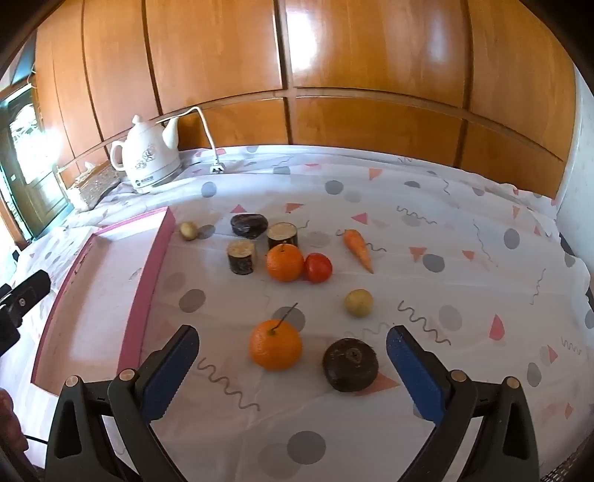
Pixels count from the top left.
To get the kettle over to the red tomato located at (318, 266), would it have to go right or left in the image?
right
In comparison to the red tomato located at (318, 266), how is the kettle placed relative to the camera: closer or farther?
farther
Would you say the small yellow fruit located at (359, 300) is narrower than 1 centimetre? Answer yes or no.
No.
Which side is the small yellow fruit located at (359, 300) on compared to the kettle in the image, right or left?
right
